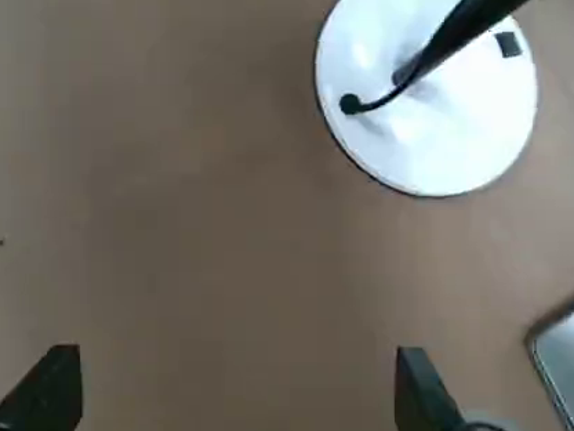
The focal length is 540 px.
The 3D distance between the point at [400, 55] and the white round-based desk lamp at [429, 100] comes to 3.1 centimeters.
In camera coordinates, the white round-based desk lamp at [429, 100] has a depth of 31.3 centimeters.
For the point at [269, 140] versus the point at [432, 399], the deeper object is the point at [269, 140].
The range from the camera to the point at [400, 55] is 31.3 centimeters.
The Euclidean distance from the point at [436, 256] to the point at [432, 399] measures 20.4 centimeters.
